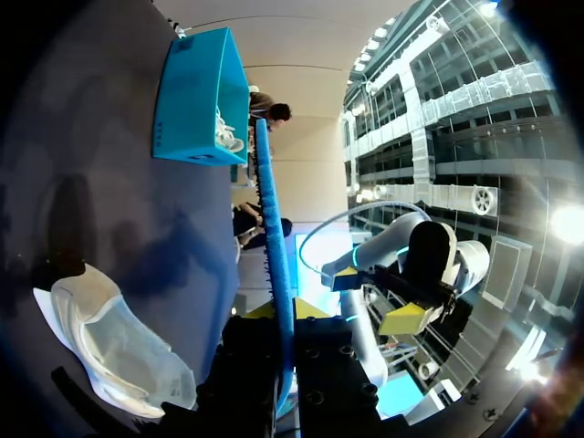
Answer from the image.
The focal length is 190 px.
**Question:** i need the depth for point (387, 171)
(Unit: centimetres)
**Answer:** 565.5

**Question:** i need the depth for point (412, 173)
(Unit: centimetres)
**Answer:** 457.3

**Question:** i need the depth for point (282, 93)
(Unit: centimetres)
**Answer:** 209.7

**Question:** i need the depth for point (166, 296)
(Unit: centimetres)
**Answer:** 33.5

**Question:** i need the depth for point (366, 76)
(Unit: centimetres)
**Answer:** 500.4

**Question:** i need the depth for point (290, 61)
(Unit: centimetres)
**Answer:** 165.1

